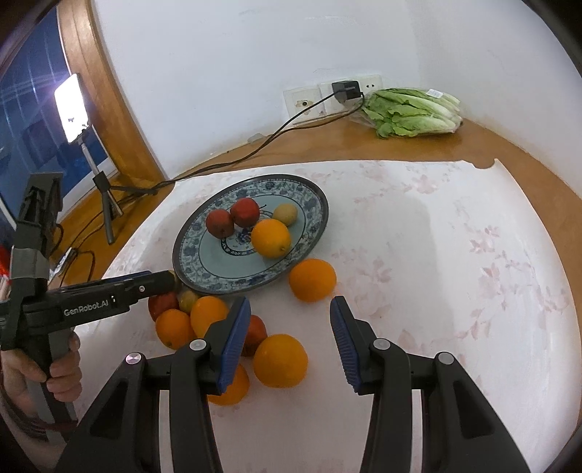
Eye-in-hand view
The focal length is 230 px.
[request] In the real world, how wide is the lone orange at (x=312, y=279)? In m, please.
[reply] about 0.034 metres
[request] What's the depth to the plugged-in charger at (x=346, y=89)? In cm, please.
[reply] about 37.9 centimetres
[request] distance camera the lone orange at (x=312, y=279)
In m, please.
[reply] about 0.154 metres
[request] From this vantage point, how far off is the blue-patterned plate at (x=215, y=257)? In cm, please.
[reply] about 22.5 centimetres
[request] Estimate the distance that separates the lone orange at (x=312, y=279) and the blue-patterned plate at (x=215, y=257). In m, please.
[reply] about 0.118 metres
